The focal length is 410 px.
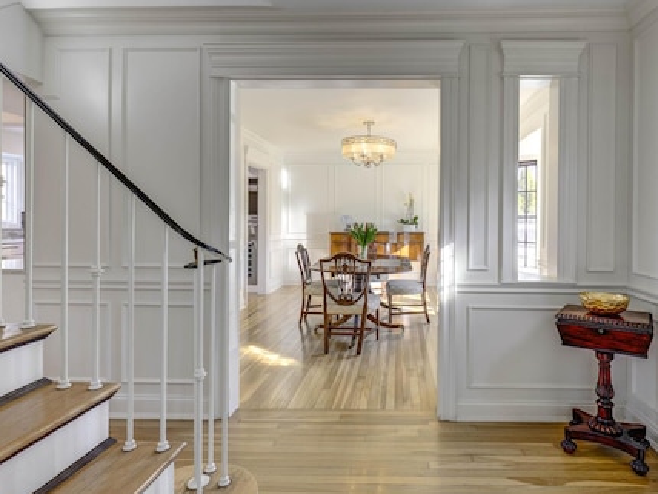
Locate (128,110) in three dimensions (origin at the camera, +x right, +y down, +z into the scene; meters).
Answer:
(-1.30, -0.92, 2.94)

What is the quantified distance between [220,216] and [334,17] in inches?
59.4

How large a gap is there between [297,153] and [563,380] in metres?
6.28

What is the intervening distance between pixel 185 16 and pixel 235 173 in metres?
1.05

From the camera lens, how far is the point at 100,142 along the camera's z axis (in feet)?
9.81

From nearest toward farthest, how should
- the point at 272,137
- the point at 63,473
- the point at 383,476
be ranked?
the point at 63,473
the point at 383,476
the point at 272,137

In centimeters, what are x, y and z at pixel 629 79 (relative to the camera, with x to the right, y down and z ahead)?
(196, -109, 236)

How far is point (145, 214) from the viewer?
2.96m

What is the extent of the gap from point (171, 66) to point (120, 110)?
44 centimetres

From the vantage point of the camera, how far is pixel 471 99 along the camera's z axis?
8.47 ft

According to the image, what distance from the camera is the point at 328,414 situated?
9.51 feet

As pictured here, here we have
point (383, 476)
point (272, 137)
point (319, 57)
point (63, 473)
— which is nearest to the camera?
point (63, 473)

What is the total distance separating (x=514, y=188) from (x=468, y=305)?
2.75 feet

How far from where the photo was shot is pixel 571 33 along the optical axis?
7.97 ft

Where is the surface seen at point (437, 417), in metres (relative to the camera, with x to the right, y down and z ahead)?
(0.74, 1.13, 2.74)

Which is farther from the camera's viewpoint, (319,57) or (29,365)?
(319,57)

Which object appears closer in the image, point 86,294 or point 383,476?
point 383,476

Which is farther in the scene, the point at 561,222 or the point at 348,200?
the point at 348,200

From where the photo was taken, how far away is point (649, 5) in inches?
82.5

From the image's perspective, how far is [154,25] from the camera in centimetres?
287

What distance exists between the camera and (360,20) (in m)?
2.64

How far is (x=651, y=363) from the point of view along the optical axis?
2.26 meters

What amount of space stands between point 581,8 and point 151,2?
273 centimetres
